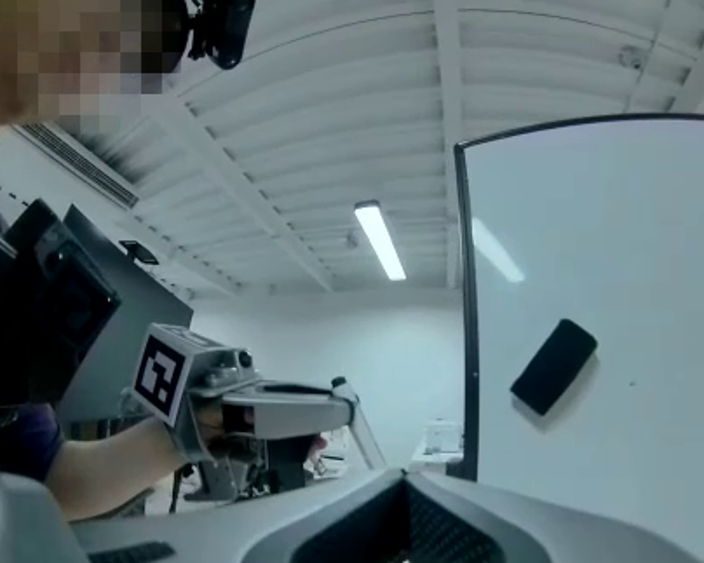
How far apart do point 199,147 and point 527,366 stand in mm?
2357

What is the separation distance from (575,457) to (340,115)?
6.667ft

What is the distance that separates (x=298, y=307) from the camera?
3.938m

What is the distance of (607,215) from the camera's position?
0.875ft

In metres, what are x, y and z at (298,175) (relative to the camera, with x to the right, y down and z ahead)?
(-0.458, -0.898, 2.244)

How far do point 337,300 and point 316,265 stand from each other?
61.9 cm

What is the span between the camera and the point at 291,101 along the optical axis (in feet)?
5.377

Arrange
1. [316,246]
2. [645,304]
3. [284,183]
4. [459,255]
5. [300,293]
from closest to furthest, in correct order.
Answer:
[645,304] < [284,183] < [459,255] < [316,246] < [300,293]

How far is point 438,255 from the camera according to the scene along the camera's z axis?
3.053 m

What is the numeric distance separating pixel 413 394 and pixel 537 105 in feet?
9.742

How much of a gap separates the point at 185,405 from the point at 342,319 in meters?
3.446

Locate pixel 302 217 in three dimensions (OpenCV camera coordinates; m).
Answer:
(-0.509, -0.658, 2.748)

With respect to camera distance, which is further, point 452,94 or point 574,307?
point 452,94

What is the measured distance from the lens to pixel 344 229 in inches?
113.32

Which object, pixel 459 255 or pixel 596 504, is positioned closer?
pixel 596 504

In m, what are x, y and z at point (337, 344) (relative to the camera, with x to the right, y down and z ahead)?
(-0.211, 0.828, 3.462)

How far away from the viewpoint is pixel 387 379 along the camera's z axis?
3.026 m

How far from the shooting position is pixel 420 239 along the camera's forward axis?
2842mm

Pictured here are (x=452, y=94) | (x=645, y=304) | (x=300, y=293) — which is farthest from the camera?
(x=300, y=293)

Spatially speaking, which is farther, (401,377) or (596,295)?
(401,377)

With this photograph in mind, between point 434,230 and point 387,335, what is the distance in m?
1.437

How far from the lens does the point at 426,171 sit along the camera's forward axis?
2.024 m

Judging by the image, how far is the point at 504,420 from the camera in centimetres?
24.8
